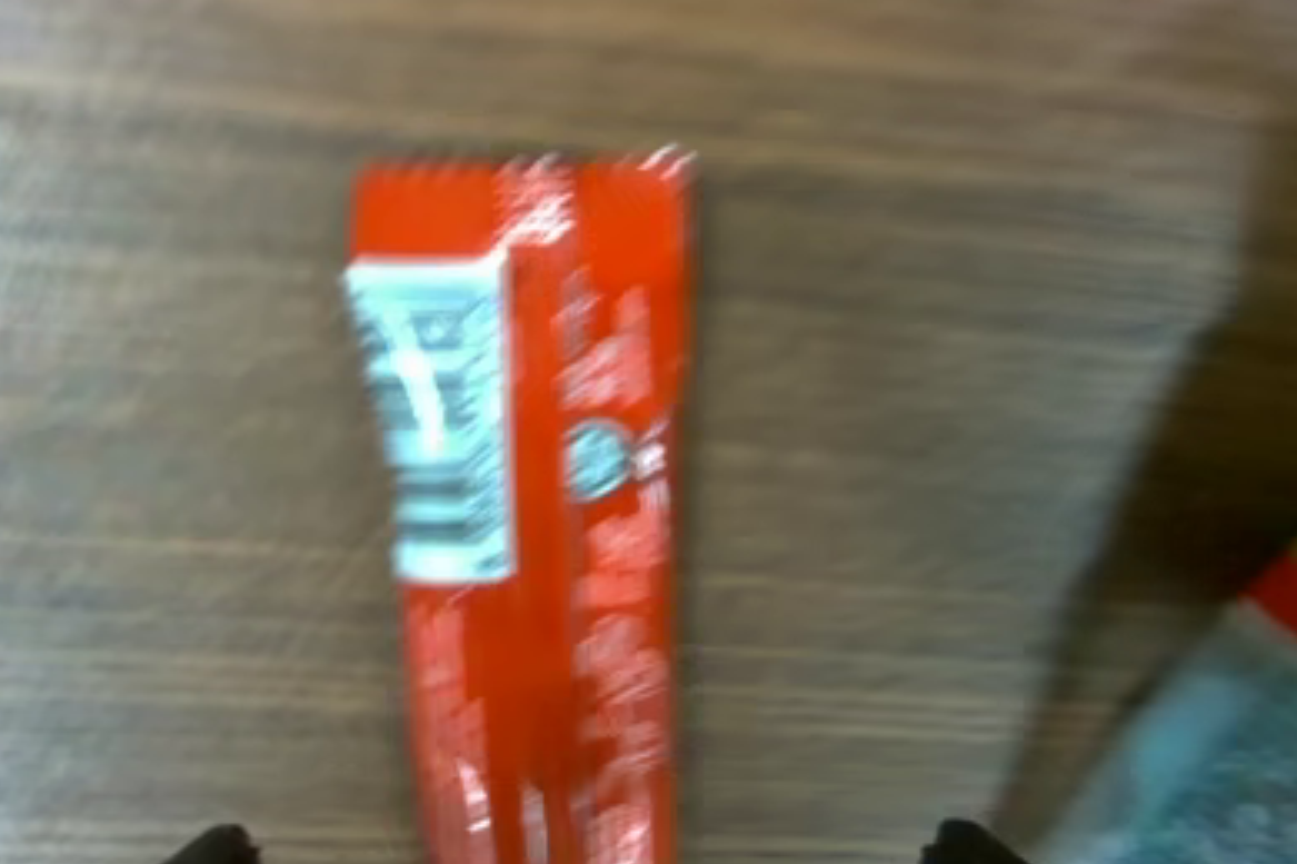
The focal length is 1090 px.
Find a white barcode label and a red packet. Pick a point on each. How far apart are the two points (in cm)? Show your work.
White barcode label: at (431, 301), depth ≈ 11.0 cm
Red packet: at (518, 261), depth ≈ 11.0 cm
Offset across the image ≈ 1.0 cm
Depth offset = 11.0 - 11.0 = 0.0 cm
Total distance = √(offset across the image² + depth offset²) = √(1.0² + 0.0²) = 1.0 cm
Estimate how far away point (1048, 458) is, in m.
0.129
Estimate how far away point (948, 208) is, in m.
0.121
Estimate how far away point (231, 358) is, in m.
0.117
